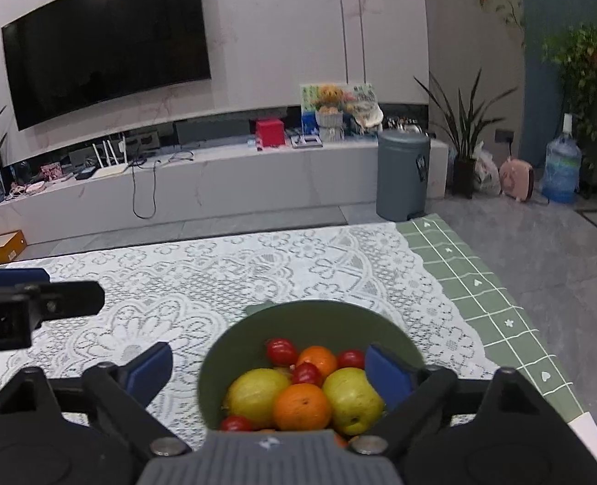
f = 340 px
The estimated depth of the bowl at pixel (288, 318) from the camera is 0.35 m.
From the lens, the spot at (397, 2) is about 1.51 m away.
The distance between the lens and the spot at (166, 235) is 1.60 m.
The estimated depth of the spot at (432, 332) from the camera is 0.41 m.
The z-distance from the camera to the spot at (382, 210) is 1.65 m.
